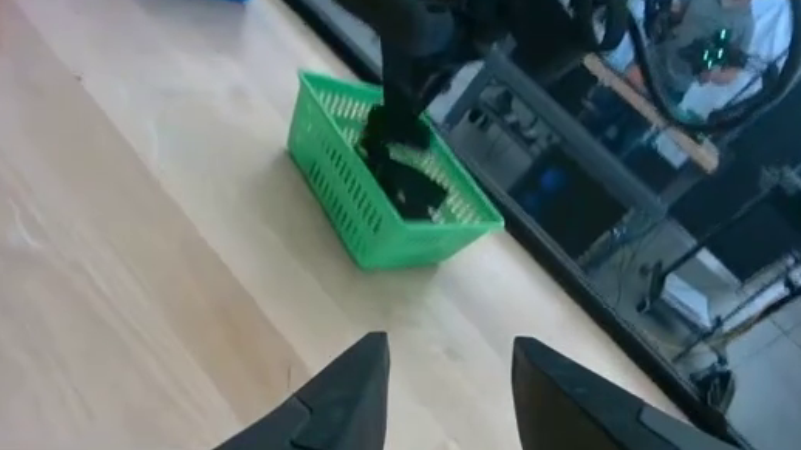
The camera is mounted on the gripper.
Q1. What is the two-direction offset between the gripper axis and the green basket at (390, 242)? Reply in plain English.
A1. To center the green basket at (390, 242) on the tool axis, the gripper moves 2.2 centimetres to the left and 4.1 centimetres down.

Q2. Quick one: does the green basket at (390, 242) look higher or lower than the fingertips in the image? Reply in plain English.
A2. The green basket at (390, 242) is higher in the image.

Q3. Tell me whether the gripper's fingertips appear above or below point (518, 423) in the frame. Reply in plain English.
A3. The gripper's fingertips appear above point (518, 423) in the frame.

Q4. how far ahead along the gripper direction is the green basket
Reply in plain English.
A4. The along-axis distance from the fingertips to the green basket works out to 20.7 centimetres.

